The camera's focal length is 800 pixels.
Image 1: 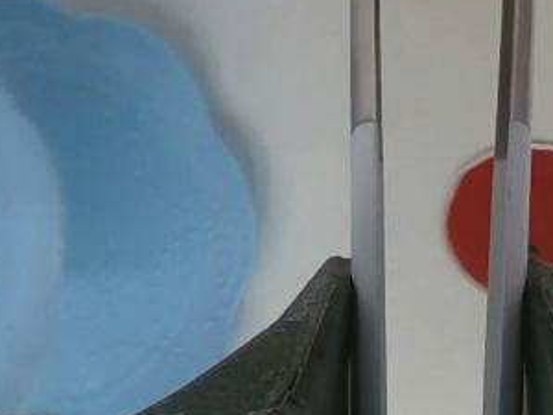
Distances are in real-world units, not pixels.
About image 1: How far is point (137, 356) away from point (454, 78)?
Approx. 22.5 centimetres.
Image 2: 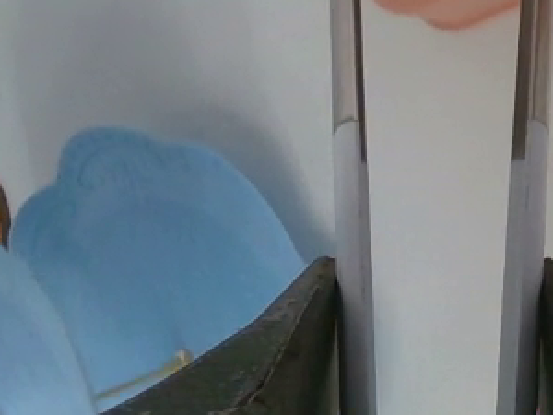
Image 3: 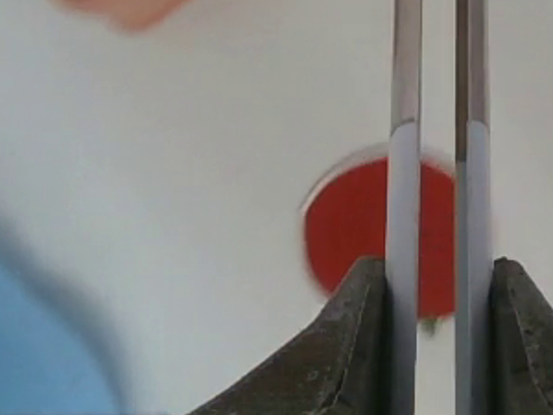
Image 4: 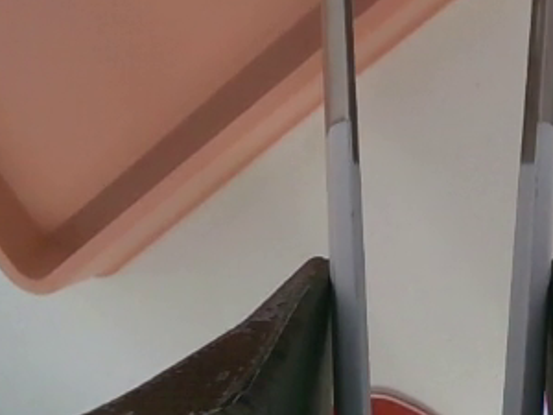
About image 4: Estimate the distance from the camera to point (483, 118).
Approx. 28.3 centimetres.
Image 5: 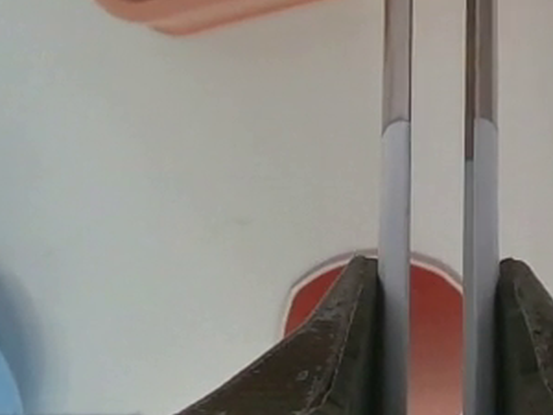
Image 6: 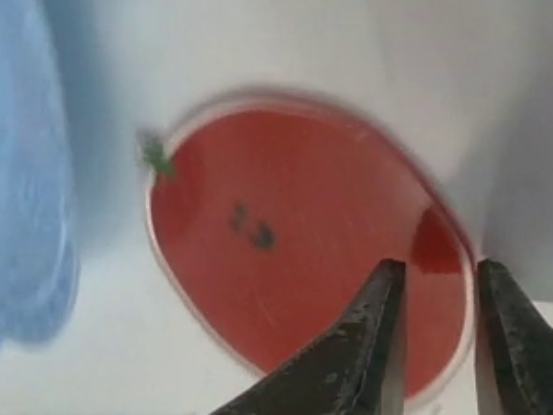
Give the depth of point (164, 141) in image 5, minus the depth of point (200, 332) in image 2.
-10.0 centimetres.
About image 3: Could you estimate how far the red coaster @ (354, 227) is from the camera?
Approx. 35.7 centimetres.
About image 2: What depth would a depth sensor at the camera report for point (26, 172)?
Approx. 52.8 centimetres.
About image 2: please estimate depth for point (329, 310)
Approx. 12.1 centimetres.
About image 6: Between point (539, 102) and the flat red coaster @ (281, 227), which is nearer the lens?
Point (539, 102).
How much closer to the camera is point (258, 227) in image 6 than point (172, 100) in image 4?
15.3 centimetres.
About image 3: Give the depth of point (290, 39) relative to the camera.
Approx. 35.6 centimetres.
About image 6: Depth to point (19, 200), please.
Approx. 21.9 centimetres.
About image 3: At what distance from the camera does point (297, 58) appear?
Approx. 35.5 centimetres.
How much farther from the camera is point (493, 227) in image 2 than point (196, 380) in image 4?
21.2 centimetres.
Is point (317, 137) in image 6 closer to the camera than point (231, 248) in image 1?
Yep.
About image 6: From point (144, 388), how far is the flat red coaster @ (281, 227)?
Approx. 10.5 centimetres.
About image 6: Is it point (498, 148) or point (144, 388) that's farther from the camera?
Point (144, 388).
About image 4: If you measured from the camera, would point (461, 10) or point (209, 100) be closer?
Point (461, 10).
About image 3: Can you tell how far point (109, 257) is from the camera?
Approx. 41.4 centimetres.
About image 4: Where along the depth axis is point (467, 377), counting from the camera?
Approx. 31.8 centimetres.
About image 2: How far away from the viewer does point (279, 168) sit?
Approx. 38.0 centimetres.
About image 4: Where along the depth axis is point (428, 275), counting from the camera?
Approx. 31.3 centimetres.
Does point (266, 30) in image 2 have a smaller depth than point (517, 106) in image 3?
Nope.
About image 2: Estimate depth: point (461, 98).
Approx. 30.5 centimetres.
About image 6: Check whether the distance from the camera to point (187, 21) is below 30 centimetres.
Yep.
